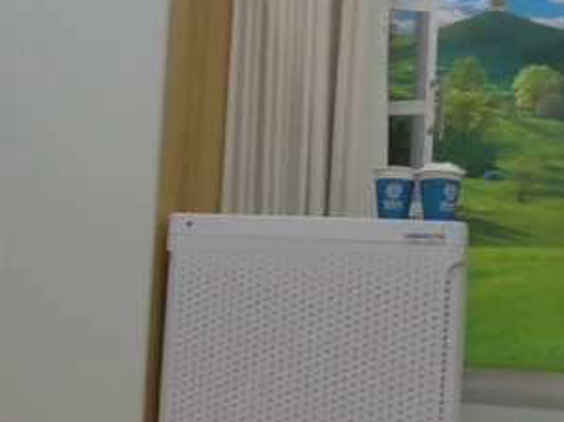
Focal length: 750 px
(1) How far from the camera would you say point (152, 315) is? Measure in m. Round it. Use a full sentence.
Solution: From the lens, point (152, 315) is about 1.40 m away.
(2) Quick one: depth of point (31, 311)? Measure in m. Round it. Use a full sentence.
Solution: The range from the camera to point (31, 311) is 1.46 m.
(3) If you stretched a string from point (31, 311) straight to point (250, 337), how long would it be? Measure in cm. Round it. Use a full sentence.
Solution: The estimated distance from point (250, 337) to point (31, 311) is 44 cm.
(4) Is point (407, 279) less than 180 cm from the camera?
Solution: yes
